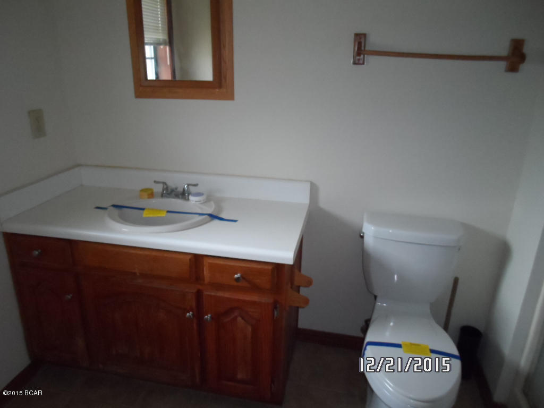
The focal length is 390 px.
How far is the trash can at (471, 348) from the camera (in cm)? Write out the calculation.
Opposite edges: (472, 326), (463, 379)
True size ≈ 26.3 cm
Size in pixels = √((472 - 463)² + (379 - 326)²) = 54 px
Depth = focal length × true size / size in pixels = 390 × 26.3 / 54 = 189.9 cm
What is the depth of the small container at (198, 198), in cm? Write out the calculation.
Opposite edges: (189, 197), (206, 197)
True size ≈ 8.4 cm
Size in pixels = 206 - 189 = 17 px
Depth = focal length × true size / size in pixels = 390 × 8.4 / 17 = 192.7 cm
